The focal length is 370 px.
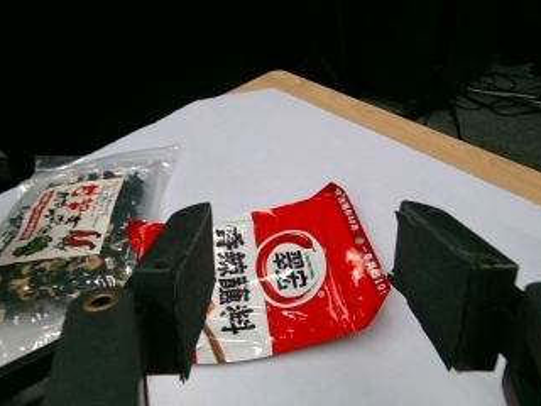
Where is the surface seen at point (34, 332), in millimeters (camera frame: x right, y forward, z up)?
(-199, 308, -109)

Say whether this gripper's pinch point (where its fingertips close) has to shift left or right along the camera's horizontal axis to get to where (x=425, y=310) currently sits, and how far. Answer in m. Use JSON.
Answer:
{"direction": "right", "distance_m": 0.027}

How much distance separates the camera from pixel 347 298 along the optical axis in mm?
289

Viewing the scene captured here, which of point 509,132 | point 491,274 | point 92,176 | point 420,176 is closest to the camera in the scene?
point 491,274

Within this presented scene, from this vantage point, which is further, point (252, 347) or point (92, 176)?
point (92, 176)

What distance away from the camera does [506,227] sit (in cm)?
33.9

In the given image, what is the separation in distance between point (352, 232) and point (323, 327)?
0.094m

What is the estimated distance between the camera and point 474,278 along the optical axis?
0.069m

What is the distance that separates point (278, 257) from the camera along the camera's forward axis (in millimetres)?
341

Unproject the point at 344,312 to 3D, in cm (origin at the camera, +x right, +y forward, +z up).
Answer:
(5.7, 28.2, -8.4)

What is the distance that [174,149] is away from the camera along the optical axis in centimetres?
49.1

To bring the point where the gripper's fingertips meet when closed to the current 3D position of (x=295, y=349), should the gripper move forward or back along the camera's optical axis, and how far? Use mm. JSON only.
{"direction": "forward", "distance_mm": 162}

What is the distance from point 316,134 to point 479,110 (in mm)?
1482

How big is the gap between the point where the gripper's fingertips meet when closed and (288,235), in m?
0.246

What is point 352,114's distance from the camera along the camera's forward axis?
0.538m

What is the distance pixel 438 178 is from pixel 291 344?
245 millimetres

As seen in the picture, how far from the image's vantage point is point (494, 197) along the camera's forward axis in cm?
36.6

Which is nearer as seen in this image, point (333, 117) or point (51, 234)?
point (51, 234)

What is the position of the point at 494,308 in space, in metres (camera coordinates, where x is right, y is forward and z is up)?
(0.043, 0.070, -0.020)

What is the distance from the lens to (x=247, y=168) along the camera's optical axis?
0.449 metres

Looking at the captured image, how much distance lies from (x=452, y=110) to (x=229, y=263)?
1.641 metres

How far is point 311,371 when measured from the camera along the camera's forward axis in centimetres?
26.7

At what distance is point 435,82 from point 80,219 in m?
1.566

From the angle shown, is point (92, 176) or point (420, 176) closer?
point (420, 176)

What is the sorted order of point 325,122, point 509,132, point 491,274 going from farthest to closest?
point 509,132 → point 325,122 → point 491,274

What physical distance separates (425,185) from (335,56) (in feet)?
4.206

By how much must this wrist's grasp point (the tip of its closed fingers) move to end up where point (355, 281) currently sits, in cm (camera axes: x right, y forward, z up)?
(5.9, 18.4, -5.5)
